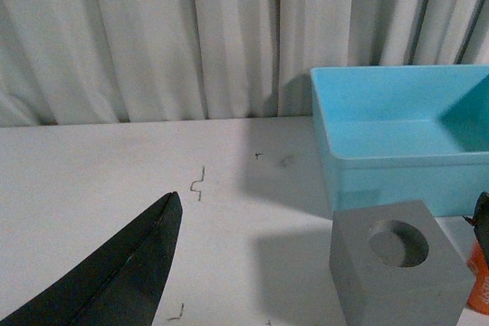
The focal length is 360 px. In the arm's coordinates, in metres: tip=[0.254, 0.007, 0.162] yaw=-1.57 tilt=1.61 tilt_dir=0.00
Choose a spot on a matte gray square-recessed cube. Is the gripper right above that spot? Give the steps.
Matte gray square-recessed cube: at (401, 278)
Going straight down, the gripper lands: below the image
Gap right in the image ≈ 0.083 m
Gap up in the image ≈ 0.107 m
Image right, in the arm's axes = (cos(yaw), sin(yaw)) = (cos(-1.57), sin(-1.57)) = (0.001, -1.000)
Image up, in the arm's axes = (-sin(yaw), cos(yaw)) = (1.000, 0.001)
Move = gap right × image right + gap up × image up = 0.083 × (0.001, -1.000) + 0.107 × (1.000, 0.001) = (0.107, -0.083) m
New position = tip + move = (0.254, 0.007) + (0.107, -0.083) = (0.361, -0.076) m
Length of the move = √(0.107² + (-0.083)²) = 0.135 m
Lined up (within 0.02 m)? 0.135 ≥ 0.02, so no
